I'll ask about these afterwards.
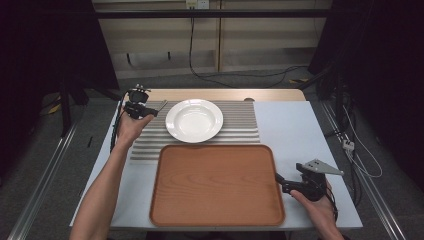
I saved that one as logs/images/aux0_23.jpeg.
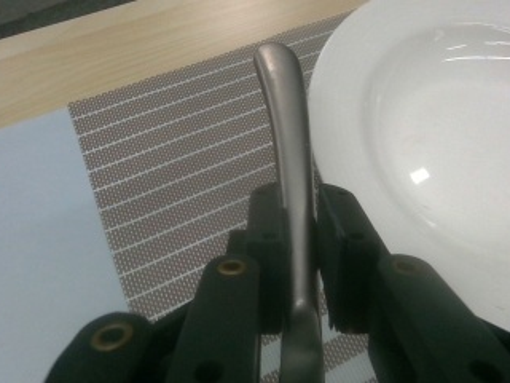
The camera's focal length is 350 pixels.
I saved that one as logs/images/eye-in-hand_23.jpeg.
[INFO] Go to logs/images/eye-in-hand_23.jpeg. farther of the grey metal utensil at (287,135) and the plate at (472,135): plate
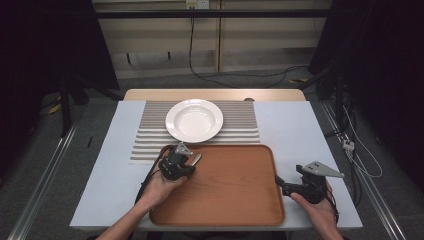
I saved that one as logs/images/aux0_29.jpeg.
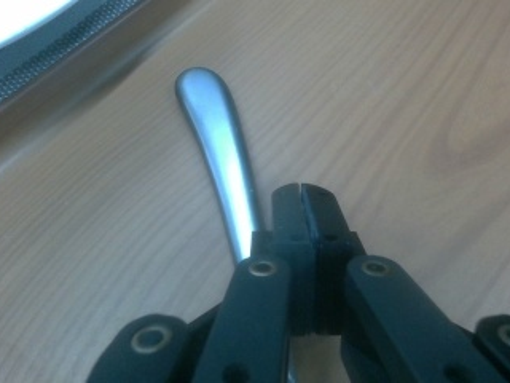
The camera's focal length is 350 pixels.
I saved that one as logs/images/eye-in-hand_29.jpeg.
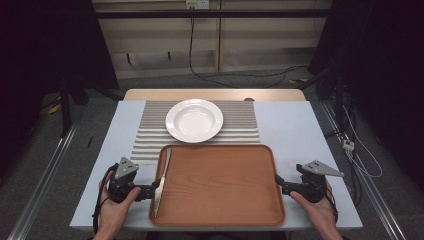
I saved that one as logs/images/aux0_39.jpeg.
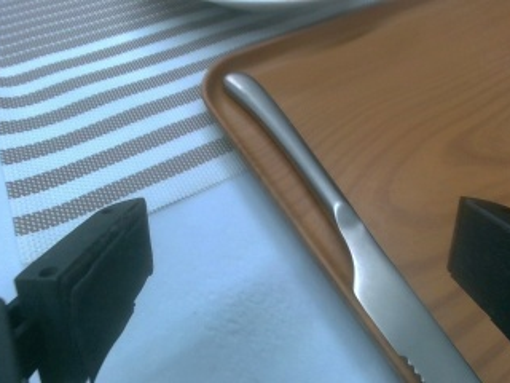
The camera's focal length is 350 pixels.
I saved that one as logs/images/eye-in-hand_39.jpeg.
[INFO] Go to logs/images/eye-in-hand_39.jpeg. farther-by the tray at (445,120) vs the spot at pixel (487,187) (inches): 1
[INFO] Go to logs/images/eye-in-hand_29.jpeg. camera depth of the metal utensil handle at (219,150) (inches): 5
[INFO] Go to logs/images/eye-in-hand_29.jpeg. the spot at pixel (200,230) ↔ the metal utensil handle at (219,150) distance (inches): 1
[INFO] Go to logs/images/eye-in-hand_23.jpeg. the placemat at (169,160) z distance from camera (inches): 8
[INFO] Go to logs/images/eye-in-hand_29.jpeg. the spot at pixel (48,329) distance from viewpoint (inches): 4
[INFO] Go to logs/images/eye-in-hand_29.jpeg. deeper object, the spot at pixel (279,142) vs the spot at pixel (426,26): spot at pixel (426,26)
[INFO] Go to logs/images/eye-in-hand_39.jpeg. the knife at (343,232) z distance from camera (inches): 6
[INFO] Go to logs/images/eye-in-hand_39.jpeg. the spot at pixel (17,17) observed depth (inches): 10
